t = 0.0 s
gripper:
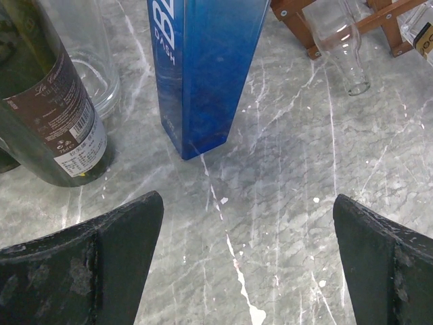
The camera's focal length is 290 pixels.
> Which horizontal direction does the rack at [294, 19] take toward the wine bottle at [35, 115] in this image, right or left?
Left.
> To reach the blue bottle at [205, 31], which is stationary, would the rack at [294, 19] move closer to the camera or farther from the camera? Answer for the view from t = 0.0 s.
Closer.
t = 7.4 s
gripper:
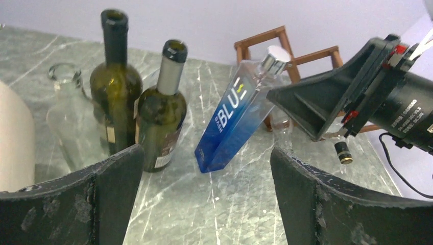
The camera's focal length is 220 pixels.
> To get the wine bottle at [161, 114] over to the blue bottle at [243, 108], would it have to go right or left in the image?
Right.
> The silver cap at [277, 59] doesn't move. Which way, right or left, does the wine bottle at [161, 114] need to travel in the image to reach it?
Right.
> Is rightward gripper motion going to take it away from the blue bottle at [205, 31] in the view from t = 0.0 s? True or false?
True.
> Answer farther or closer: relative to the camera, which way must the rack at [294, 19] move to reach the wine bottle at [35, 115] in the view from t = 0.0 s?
Closer.
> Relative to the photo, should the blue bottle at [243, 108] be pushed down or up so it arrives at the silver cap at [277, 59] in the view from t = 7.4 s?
Up.
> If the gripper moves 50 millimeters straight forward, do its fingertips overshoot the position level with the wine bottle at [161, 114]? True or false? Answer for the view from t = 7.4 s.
False.
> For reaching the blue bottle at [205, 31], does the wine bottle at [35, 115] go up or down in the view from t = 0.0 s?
Up.
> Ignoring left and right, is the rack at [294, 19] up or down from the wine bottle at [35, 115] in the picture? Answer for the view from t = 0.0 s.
Up.
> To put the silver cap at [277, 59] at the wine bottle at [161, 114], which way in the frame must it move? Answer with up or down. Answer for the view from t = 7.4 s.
Down.
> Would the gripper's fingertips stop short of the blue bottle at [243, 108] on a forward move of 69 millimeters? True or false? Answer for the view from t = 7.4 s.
True.
